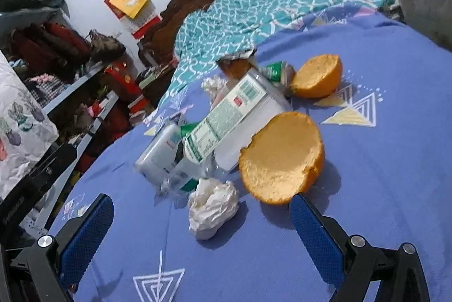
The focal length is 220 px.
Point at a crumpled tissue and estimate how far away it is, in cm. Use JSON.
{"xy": [214, 207], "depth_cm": 22.1}
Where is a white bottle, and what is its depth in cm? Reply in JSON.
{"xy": [159, 151], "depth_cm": 34.5}
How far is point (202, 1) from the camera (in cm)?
200.4
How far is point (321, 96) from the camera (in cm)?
28.3
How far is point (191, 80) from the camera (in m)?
0.903
